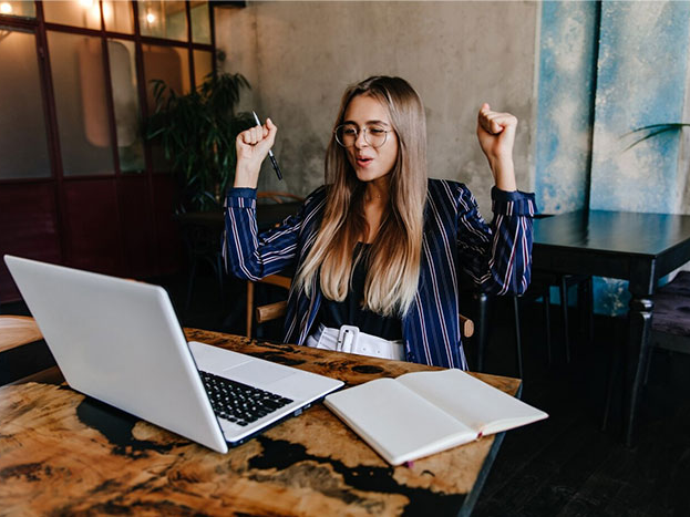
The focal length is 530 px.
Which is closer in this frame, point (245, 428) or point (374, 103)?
point (245, 428)

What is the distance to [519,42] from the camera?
3737 mm

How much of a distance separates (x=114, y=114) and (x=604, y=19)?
4.19 meters

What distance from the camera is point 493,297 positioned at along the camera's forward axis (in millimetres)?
2391

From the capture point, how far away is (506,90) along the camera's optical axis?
12.6 feet

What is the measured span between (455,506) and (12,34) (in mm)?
5302

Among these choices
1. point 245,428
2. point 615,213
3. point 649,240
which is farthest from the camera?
point 615,213

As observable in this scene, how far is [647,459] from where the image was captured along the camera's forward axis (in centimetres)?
200

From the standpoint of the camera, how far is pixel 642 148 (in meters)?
3.23

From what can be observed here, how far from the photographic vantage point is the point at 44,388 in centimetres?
103

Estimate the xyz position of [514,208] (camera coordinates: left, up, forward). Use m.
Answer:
(-0.42, 0.12, 1.32)

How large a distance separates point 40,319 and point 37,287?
0.10 meters

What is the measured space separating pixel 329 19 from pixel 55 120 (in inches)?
103

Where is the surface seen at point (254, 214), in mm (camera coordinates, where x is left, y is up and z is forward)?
(274, 134, 1611)

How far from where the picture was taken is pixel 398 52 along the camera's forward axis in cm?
442

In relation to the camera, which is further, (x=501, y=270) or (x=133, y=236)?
(x=133, y=236)

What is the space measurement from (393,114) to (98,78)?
4.47m

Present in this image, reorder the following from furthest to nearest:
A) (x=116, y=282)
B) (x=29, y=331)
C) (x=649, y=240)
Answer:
(x=649, y=240) → (x=29, y=331) → (x=116, y=282)

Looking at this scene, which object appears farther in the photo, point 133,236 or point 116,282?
point 133,236

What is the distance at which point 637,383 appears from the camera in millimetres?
2073

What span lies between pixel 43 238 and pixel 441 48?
12.6ft

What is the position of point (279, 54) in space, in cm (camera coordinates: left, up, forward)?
(65, 204, 535)

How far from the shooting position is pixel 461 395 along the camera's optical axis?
92 cm
